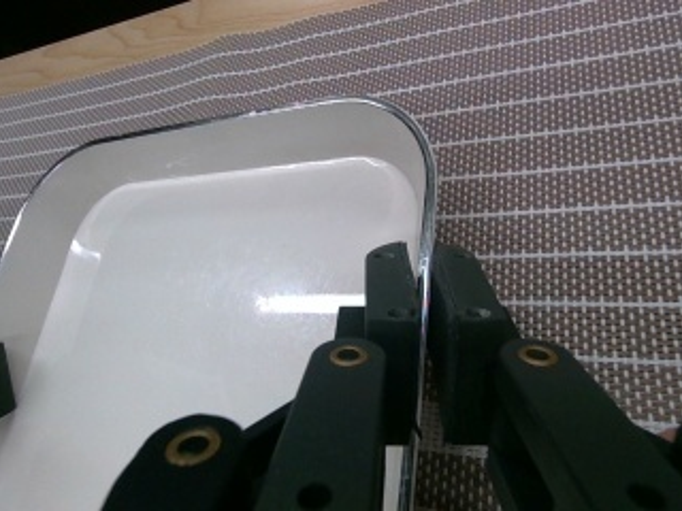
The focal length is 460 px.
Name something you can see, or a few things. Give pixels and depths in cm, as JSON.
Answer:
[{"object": "white tray", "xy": [205, 288], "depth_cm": 14.6}]

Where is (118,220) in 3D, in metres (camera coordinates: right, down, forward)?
(-0.084, -0.013, 0.183)

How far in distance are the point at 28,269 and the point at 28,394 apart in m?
0.043

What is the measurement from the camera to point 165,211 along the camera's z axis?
0.573ft

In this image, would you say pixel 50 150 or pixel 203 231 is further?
pixel 50 150

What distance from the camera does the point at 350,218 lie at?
0.127 m

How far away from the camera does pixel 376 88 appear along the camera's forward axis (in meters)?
0.164

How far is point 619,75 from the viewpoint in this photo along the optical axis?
12.5 centimetres

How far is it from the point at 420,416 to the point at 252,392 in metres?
0.043

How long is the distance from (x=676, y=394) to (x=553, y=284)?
3.4cm

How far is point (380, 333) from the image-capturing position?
7.4cm

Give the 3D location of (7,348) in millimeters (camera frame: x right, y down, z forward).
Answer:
(-111, 31, 163)

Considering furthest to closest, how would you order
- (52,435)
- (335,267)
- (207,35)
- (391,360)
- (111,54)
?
(111,54) → (207,35) → (52,435) → (335,267) → (391,360)

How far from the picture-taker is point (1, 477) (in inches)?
5.81

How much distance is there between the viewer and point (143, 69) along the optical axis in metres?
0.242

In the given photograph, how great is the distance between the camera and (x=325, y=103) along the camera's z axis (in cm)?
12.2

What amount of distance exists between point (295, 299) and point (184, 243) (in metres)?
0.060
